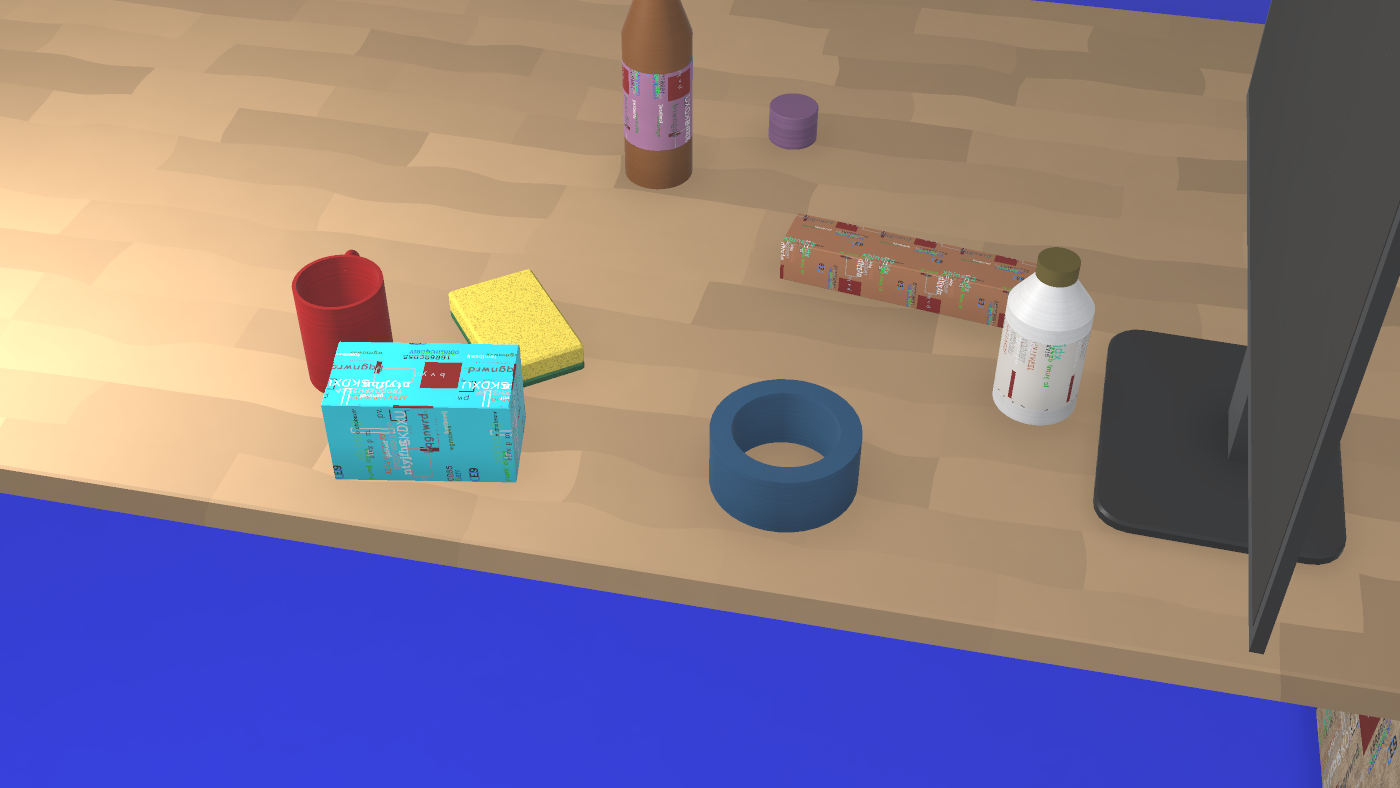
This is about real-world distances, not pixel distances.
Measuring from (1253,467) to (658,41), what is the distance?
61.3 cm

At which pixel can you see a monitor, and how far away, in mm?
(1294, 318), 942 mm

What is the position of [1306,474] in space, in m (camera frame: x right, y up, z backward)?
(0.306, -0.041, -0.833)

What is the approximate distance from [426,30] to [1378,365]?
0.950 meters

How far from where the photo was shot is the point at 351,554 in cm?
233.9

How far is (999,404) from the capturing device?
1233mm

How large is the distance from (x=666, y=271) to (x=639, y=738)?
3.014 ft

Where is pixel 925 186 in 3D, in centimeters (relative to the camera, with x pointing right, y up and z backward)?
(19.9, 18.3, -145.6)

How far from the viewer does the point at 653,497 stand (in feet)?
3.819

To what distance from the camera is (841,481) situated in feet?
3.698

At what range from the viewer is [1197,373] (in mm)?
1252

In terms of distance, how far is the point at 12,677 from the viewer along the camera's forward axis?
85.46 inches

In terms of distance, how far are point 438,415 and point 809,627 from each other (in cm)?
119.6

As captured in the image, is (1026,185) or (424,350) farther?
(1026,185)

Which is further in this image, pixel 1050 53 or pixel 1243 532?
pixel 1050 53

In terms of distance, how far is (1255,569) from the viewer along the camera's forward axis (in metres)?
0.933

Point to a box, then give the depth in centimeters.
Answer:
(900, 269), 130.5 centimeters

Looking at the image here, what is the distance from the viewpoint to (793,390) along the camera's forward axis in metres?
1.178
